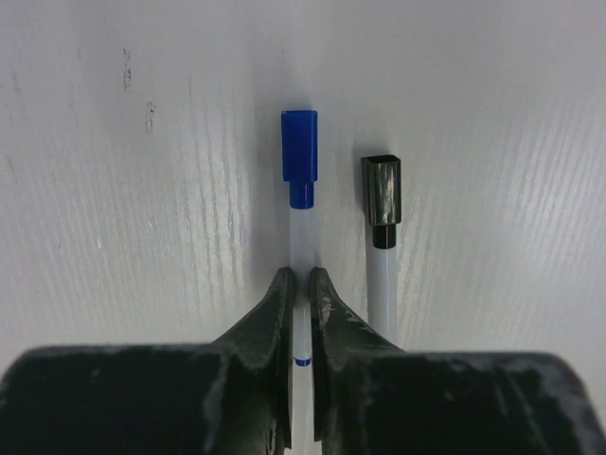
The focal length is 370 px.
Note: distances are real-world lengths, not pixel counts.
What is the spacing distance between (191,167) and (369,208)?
6.5 cm

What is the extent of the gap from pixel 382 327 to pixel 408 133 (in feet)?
0.263

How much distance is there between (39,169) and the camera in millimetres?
130

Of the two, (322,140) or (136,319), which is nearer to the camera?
(322,140)

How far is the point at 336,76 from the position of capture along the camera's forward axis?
4.88 inches

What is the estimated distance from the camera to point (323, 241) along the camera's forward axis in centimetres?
14.4

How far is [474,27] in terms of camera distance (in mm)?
120

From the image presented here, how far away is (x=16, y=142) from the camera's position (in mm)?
127

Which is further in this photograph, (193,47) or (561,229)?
(561,229)

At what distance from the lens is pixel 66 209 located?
0.445 feet

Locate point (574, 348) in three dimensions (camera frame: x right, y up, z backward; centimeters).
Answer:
(12.2, -5.6, -16.8)

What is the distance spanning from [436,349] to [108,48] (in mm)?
172

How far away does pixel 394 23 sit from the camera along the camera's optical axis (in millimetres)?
119

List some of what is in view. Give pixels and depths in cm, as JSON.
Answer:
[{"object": "black cap", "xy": [381, 190], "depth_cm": 12.6}, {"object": "white barrel", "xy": [301, 237], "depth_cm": 14.2}, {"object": "blue cap", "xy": [299, 144], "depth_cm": 12.3}, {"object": "table", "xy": [142, 237], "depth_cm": 14.0}]

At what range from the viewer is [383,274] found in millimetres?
148

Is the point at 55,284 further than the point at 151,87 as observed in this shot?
Yes

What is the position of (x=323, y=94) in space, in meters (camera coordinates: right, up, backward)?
(0.005, 0.045, -0.126)

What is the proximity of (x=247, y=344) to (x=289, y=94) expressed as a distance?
8.5 centimetres
